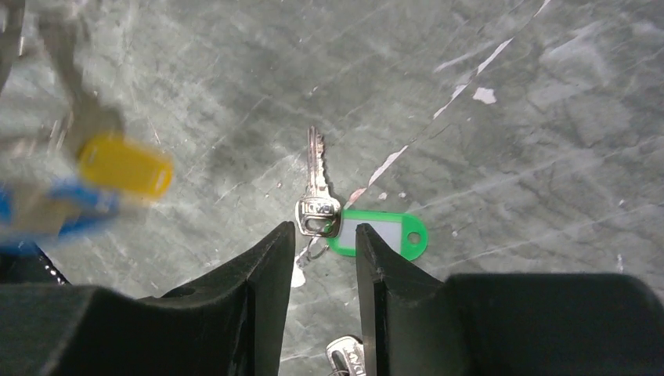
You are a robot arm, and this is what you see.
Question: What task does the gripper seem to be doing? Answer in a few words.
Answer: Picking up a tagged key

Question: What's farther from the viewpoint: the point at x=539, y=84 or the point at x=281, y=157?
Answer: The point at x=281, y=157

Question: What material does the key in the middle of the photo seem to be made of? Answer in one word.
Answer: Metal

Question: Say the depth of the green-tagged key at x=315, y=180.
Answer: 166mm

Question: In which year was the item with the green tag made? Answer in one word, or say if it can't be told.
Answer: Unknown

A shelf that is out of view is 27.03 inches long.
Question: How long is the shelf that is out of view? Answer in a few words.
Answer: 27.03 inches

